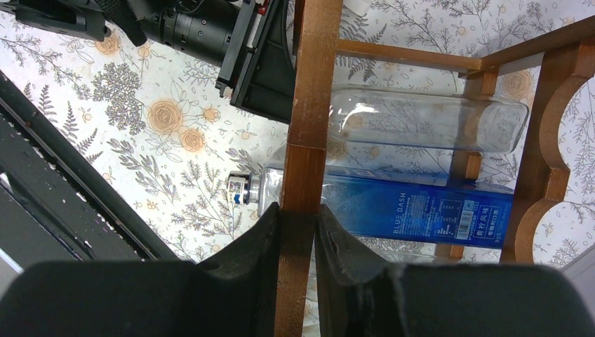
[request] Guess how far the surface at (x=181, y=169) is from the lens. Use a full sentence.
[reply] Relative to the camera, the surface at (x=181, y=169) sits at a depth of 37.2 cm.
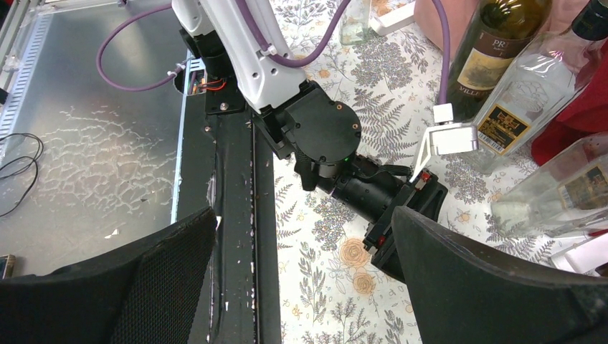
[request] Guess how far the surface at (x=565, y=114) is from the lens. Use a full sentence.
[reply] Relative to the camera, the surface at (x=565, y=114) sits at a depth of 30.4 cm.
